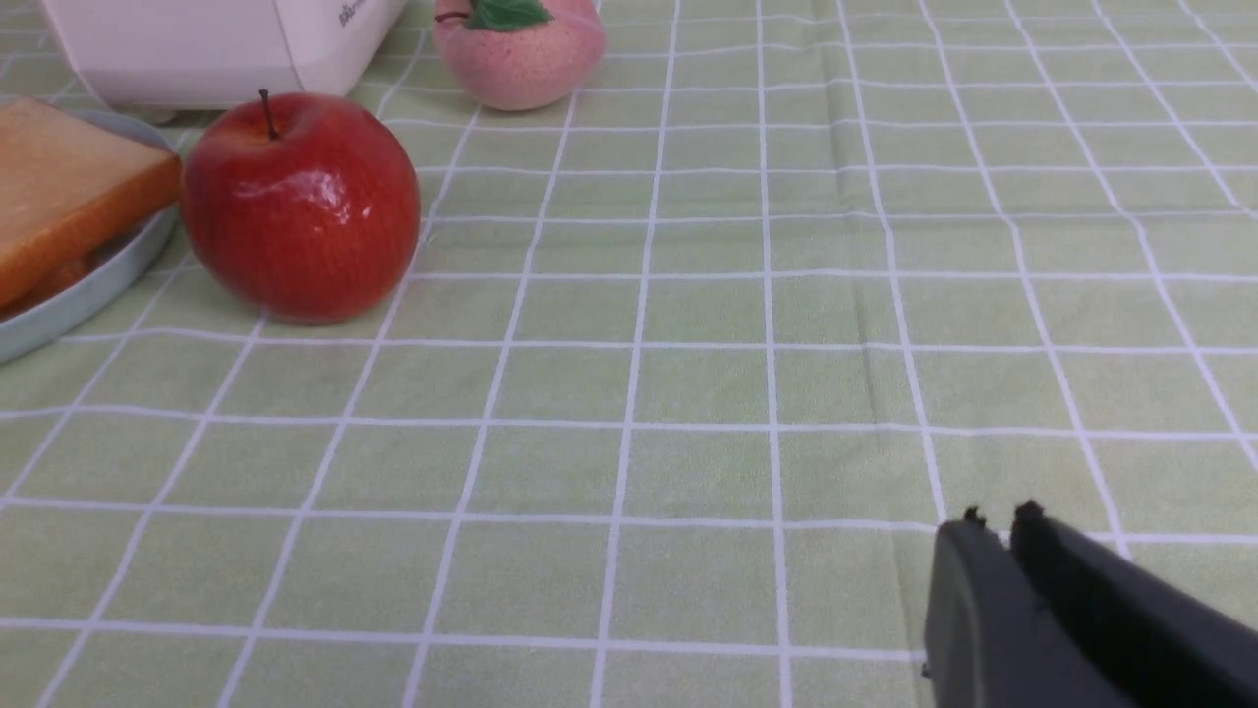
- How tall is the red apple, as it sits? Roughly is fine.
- Around 3 in.
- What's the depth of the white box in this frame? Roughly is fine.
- Around 16 in.
